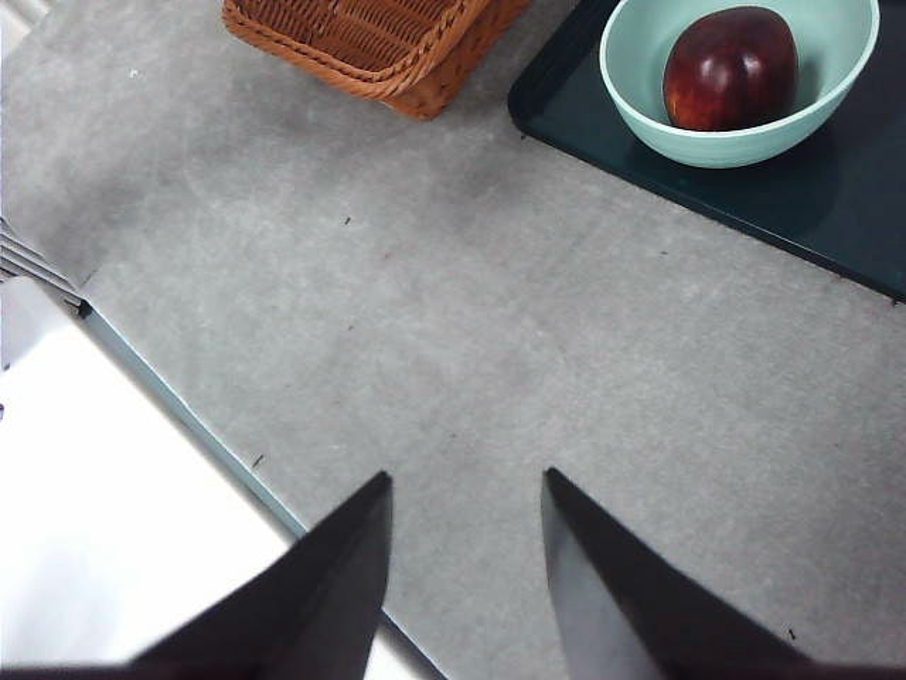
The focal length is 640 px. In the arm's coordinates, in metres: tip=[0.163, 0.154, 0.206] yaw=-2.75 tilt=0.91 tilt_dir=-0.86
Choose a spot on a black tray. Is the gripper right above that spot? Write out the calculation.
Black tray: pixel (835, 199)
Going straight down, the gripper lands at: (618, 590)
Offset right in the picture ≈ 0.122 m
Offset up in the picture ≈ 0.172 m
Picture right, in the arm's axes = (cos(yaw), sin(yaw)) = (cos(-2.75), sin(-2.75)) = (-0.924, -0.382)
Picture up, in the arm's axes = (-sin(yaw), cos(yaw)) = (0.382, -0.924)
Move = offset right × picture right + offset up × picture up = 0.122 × (-0.924, -0.382) + 0.172 × (0.382, -0.924) = (-0.047, -0.206) m
Target = tip + move = (0.163, 0.154) + (-0.047, -0.206) = (0.116, -0.052) m
Length of the move = √((-0.047)² + (-0.206)²) = 0.211 m
Lined up (within 0.02 m)? 0.211 ≥ 0.02, so no
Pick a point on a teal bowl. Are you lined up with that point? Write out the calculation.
Teal bowl: pixel (630, 85)
Going straight down, the gripper lands at: (618, 590)
Offset right in the picture ≈ 0.037 m
Offset up in the picture ≈ 0.240 m
Picture right, in the arm's axes = (cos(yaw), sin(yaw)) = (cos(-2.75), sin(-2.75)) = (-0.924, -0.382)
Picture up, in the arm's axes = (-sin(yaw), cos(yaw)) = (0.382, -0.924)
Move = offset right × picture right + offset up × picture up = 0.037 × (-0.924, -0.382) + 0.240 × (0.382, -0.924) = (0.057, -0.236) m
Target = tip + move = (0.163, 0.154) + (0.057, -0.236) = (0.220, -0.082) m
Length of the move = √(0.057² + (-0.236)²) = 0.243 m
Lined up (within 0.02 m)? 0.243 ≥ 0.02, so no
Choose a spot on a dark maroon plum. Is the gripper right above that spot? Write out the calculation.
Dark maroon plum: pixel (732, 67)
Going straight down, the gripper lands at: (618, 590)
Offset right in the picture ≈ 0.083 m
Offset up in the picture ≈ 0.214 m
Picture right, in the arm's axes = (cos(yaw), sin(yaw)) = (cos(-2.75), sin(-2.75)) = (-0.924, -0.382)
Picture up, in the arm's axes = (-sin(yaw), cos(yaw)) = (0.382, -0.924)
Move = offset right × picture right + offset up × picture up = 0.083 × (-0.924, -0.382) + 0.214 × (0.382, -0.924) = (0.005, -0.229) m
Target = tip + move = (0.163, 0.154) + (0.005, -0.229) = (0.168, -0.075) m
Length of the move = √(0.005² + (-0.229)²) = 0.229 m
Lined up (within 0.02 m)? 0.229 ≥ 0.02, so no
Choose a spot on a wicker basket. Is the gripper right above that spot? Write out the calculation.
Wicker basket: pixel (375, 43)
Going straight down, the gripper lands at: (618, 590)
Offset right in the picture ≈ -0.128 m
Offset up in the picture ≈ 0.362 m
Picture right, in the arm's axes = (cos(yaw), sin(yaw)) = (cos(-2.75), sin(-2.75)) = (-0.924, -0.382)
Picture up, in the arm's axes = (-sin(yaw), cos(yaw)) = (0.382, -0.924)
Move = offset right × picture right + offset up × picture up = -0.128 × (-0.924, -0.382) + 0.362 × (0.382, -0.924) = (0.257, -0.286) m
Target = tip + move = (0.163, 0.154) + (0.257, -0.286) = (0.420, -0.132) m
Length of the move = √(0.257² + (-0.286)²) = 0.385 m
Lined up (within 0.02 m)? 0.385 ≥ 0.02, so no
